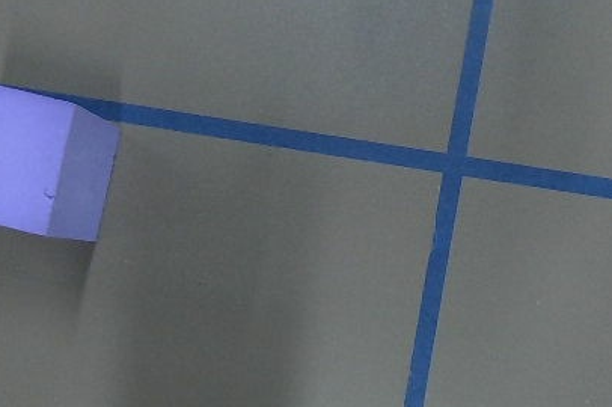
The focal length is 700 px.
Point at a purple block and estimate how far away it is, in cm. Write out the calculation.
Position in the image: (20, 160)
Edge pixels: (5, 225), (35, 94)
Size in pixels = √((35 - 5)² + (225 - 94)²) = 134 px
True size ≈ 5.9 cm
Depth = focal length · true size / size in pixels = 700 · 5.9 / 134 = 30.8 cm
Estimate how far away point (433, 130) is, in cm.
35.5
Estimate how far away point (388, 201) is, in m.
0.36
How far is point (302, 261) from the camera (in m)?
0.36
